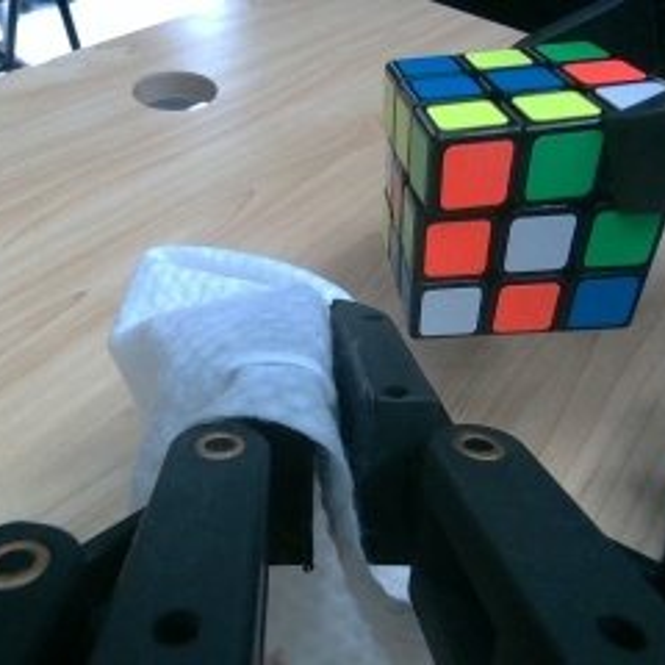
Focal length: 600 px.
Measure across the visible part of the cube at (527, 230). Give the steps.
True span ≈ 7.3 cm
Edges: (523, 49), (530, 332)
Apparent span = √((530 - 523)² + (332 - 49)²) = 283 px
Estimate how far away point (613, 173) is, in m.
0.125
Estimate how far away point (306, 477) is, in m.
0.081
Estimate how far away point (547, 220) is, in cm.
13.2
